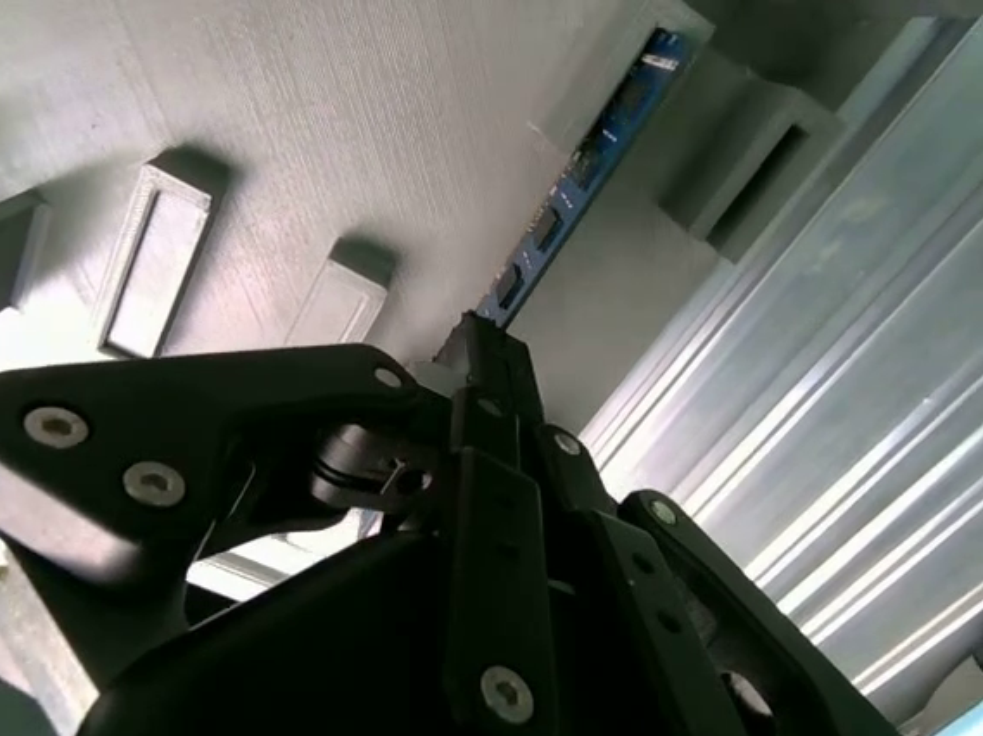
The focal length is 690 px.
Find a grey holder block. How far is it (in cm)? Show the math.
Pixel: (182, 185)
Edge pixels: (118, 240), (193, 269)
Apparent size = √((193 − 118)² + (269 − 240)²) = 80 px
Real size ≈ 1.9 cm
Distance from the camera = focal length × real size ÷ apparent size = 690 × 1.9 ÷ 80 = 16.4 cm
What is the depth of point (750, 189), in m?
0.15
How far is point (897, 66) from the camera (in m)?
0.16
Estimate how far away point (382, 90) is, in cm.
15.9
